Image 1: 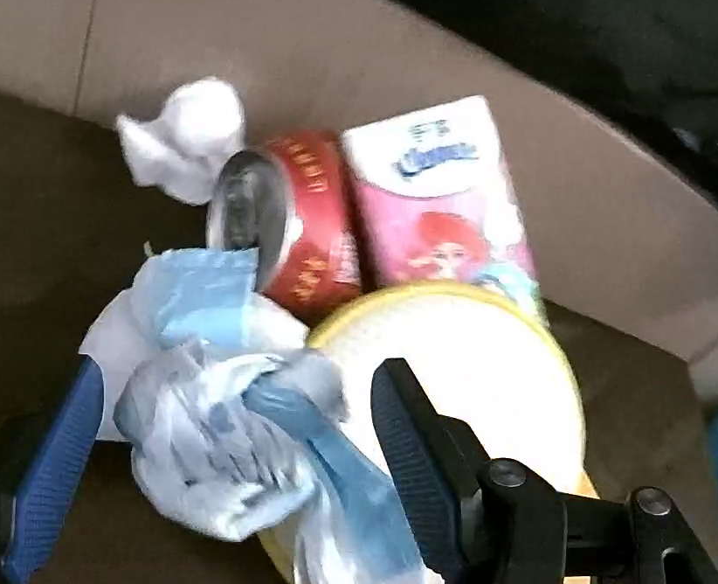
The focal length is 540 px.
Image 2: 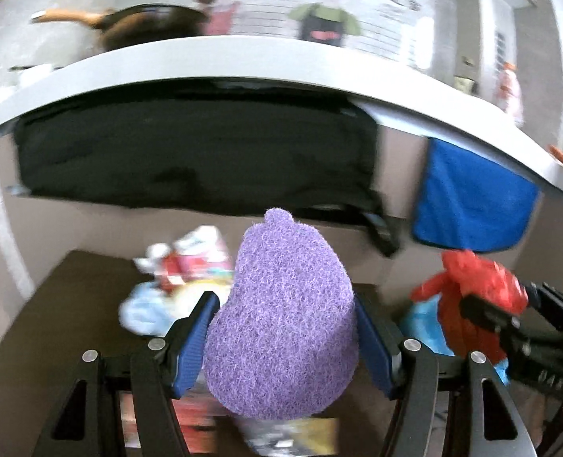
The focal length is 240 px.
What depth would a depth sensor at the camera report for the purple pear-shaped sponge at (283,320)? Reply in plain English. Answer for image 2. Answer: About 95 mm from the camera.
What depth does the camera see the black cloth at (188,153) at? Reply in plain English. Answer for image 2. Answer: I'd estimate 271 mm.
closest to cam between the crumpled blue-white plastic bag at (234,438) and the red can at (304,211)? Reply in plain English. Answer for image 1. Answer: The crumpled blue-white plastic bag, I think.
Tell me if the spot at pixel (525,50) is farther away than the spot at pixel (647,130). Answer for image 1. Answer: No.
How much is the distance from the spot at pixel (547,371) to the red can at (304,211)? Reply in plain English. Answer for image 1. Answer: My estimate is 93 mm.
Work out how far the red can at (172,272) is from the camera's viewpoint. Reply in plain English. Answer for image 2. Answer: Looks like 282 mm.
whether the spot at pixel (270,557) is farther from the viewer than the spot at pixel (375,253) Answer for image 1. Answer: No.
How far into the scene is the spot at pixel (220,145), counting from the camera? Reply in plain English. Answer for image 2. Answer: About 273 mm from the camera.
